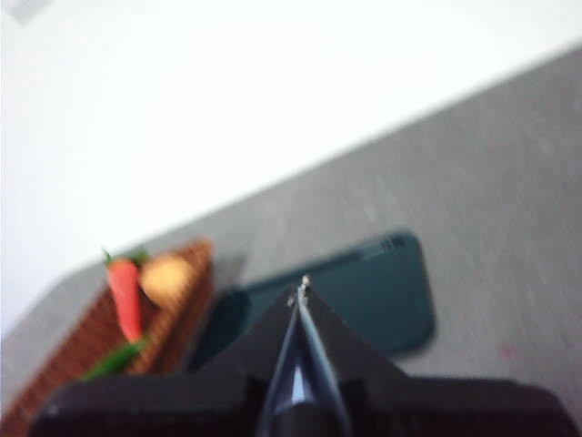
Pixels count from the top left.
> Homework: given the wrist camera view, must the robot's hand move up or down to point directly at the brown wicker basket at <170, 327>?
down
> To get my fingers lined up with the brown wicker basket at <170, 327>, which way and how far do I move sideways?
left 5.3 in
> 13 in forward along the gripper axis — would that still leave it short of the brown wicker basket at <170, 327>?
no
